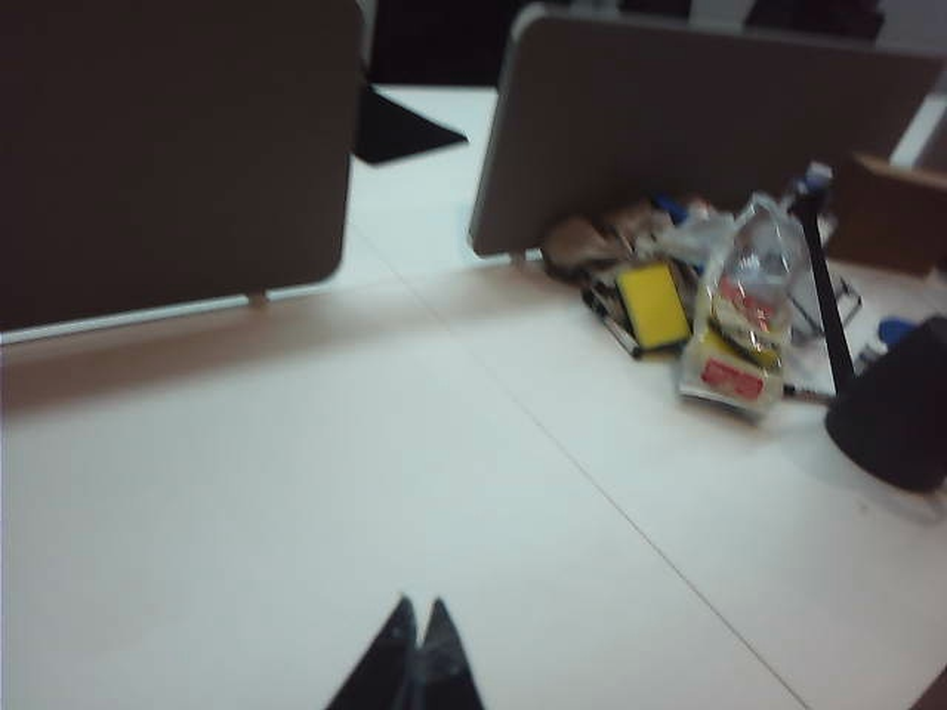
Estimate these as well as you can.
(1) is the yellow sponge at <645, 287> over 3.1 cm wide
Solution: yes
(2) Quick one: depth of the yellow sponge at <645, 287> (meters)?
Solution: about 0.903 m
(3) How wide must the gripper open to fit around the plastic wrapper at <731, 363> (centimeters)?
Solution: about 12.5 cm
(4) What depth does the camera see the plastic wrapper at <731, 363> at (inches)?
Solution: about 31.8 in
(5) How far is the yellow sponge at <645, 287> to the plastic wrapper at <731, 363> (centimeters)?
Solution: about 16.0 cm
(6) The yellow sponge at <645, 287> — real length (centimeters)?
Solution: about 10.9 cm
